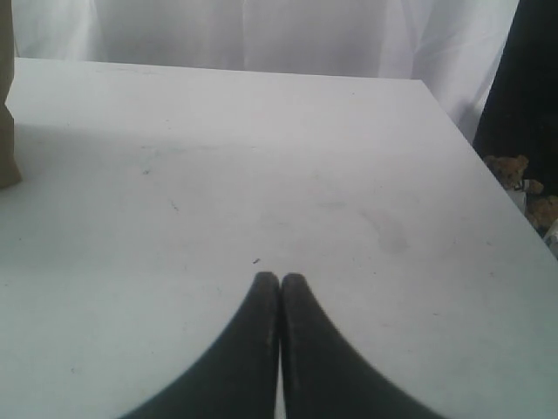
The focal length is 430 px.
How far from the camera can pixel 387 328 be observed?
12.46 inches

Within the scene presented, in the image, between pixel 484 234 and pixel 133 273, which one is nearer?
pixel 133 273

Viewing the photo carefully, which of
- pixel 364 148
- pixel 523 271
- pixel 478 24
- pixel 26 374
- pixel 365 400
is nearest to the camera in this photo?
pixel 365 400

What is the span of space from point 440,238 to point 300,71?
18.82 inches

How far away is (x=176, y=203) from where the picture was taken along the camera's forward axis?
42.0 centimetres

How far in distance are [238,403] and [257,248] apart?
0.316 m

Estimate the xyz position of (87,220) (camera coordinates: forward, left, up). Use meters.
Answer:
(0.393, 0.170, -0.032)

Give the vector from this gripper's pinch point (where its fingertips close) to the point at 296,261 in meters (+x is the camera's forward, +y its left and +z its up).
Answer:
(0.246, -0.018, -0.030)

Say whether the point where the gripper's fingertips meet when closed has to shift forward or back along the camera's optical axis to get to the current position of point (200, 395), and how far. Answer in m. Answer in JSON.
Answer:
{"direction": "back", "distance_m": 0.056}

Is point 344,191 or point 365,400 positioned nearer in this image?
point 365,400

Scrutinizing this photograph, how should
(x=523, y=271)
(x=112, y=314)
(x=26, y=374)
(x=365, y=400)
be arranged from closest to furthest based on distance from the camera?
(x=365, y=400), (x=26, y=374), (x=112, y=314), (x=523, y=271)

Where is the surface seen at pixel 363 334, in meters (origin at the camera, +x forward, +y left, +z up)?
(0.311, -0.063, -0.107)

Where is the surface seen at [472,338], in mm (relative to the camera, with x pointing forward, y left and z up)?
(315, -143, -110)

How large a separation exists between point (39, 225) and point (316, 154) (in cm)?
29.7

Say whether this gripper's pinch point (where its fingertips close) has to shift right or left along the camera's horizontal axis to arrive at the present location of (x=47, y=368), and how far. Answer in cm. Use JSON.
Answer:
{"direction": "left", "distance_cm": 14.4}

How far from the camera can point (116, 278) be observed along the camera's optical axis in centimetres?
34.0

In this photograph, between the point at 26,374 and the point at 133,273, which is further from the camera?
the point at 133,273

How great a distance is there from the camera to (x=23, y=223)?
38.4cm

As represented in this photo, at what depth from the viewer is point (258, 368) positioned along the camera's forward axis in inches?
2.86

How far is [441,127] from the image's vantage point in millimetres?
593

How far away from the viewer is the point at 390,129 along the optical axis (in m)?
0.579

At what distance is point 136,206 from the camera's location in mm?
414

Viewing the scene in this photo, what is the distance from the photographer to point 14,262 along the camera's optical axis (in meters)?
0.346

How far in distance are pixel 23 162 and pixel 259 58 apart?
17.61 inches

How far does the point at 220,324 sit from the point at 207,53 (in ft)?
1.895

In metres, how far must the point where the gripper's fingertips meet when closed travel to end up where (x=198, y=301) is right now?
0.220
